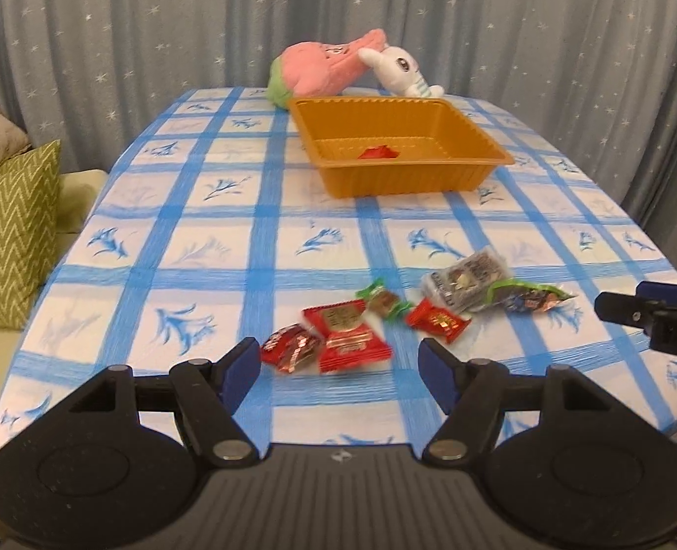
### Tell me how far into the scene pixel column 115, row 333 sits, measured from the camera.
26.7 cm

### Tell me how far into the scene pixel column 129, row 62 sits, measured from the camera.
72.4 cm

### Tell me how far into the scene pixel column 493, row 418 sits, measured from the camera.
7.2 cm

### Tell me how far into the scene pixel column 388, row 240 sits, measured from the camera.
38.6 cm

